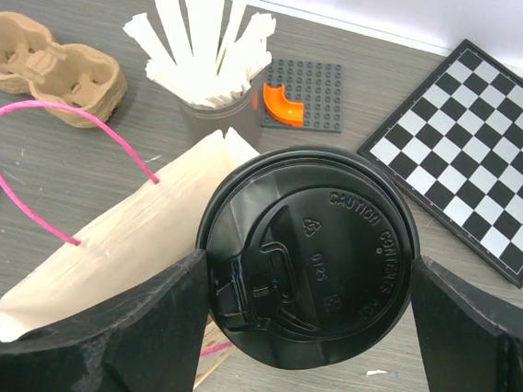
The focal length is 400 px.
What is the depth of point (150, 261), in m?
0.340
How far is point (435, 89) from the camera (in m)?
0.667
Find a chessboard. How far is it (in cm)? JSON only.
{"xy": [493, 158], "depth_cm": 63.7}
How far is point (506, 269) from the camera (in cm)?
58.3
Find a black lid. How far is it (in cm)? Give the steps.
Position in the image: (308, 238)
Endpoints: (288, 149), (333, 362)
Size in the image = √((333 - 288)² + (362 - 149)²) = 218 px
True size ≈ 8.1 cm
Depth = focal length × true size / size in the image = 400 × 8.1 / 218 = 14.9 cm
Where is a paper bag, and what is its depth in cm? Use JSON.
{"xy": [139, 238], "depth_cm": 32.5}
